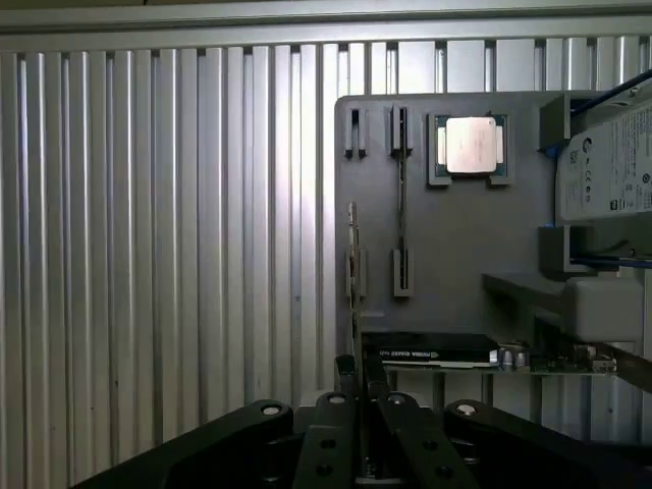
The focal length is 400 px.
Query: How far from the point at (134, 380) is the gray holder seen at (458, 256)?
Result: 11.5 in
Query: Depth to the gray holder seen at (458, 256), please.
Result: 12.6 in
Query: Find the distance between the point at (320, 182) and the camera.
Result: 13.0 in
